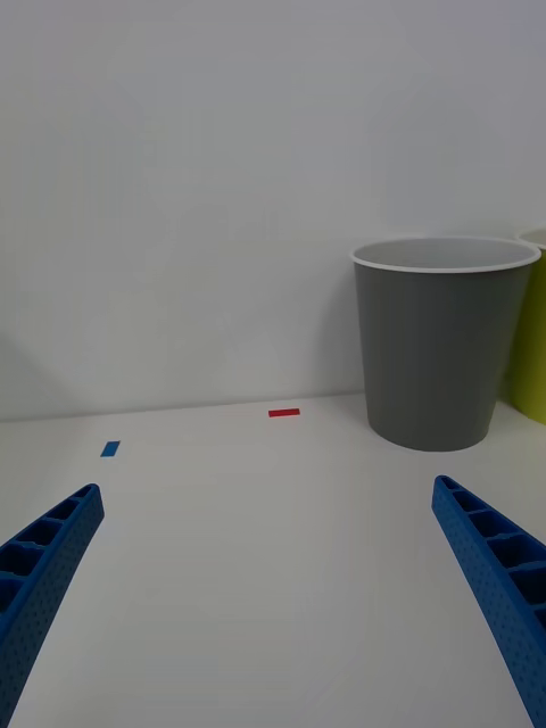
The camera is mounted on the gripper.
- I want to know how far the gray bin at (437, 342) is from the camera. Report lengths in centimetres.
- roughly 45.9 cm
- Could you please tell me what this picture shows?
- The picture shows a gray bin and part of a yellow-green one on a white surface by a white wall, with small red and blue marks on the surface and two blue gripper fingers in the foreground.
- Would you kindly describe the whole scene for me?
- A white surface meets a plain white wall, with a gray, light-rimmed bin standing on the right and a yellow-green one partly visible behind it at the edge. A small flat red mark and a small flat blue mark are on the surface toward the middle and left. Two blue gripper fingers reach in from the lower left and lower right.
- The gray bin at (437, 342) from the spot at (183, 22), distance, in centimetres?
- roughly 44.5 cm
- Depth to the spot at (30, 170), please. Report lengths in centimetres.
- roughly 53.5 cm
- Pick the farther one: the spot at (183, 22) or the spot at (358, 655).
- the spot at (183, 22)
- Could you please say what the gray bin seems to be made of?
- It seems to be made of plastic.
